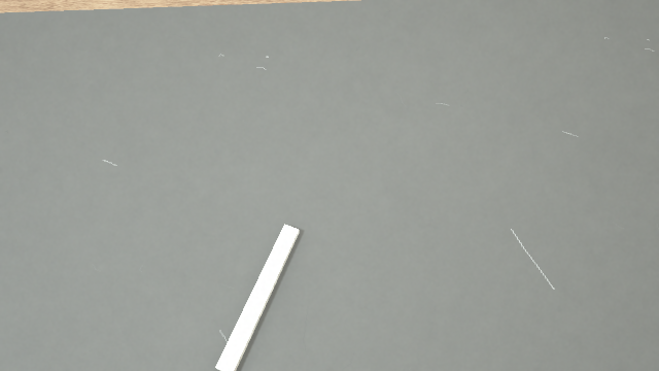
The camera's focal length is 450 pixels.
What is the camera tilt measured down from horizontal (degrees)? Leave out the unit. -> 59
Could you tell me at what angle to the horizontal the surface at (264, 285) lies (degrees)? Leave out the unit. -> 0
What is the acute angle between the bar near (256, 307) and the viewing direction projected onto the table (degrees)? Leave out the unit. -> 17
